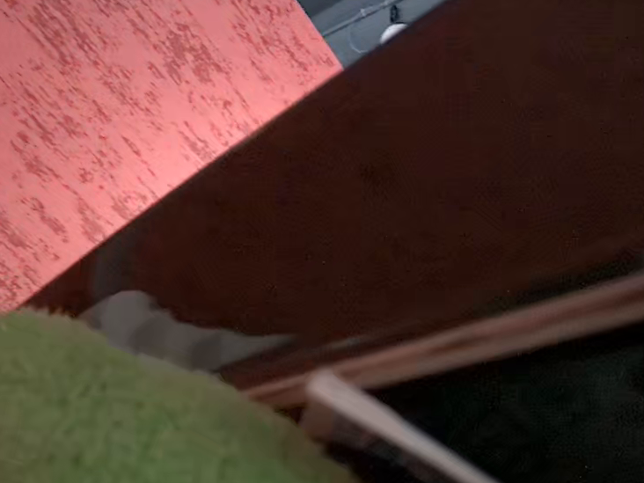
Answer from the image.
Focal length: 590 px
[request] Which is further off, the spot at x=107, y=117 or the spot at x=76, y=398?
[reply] The spot at x=107, y=117
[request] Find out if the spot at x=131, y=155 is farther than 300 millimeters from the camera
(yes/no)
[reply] Yes
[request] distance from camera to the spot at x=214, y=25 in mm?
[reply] Around 690 millimeters
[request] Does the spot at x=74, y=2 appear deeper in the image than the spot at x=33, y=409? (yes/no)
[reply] Yes
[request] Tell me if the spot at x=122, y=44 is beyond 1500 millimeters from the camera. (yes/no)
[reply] No
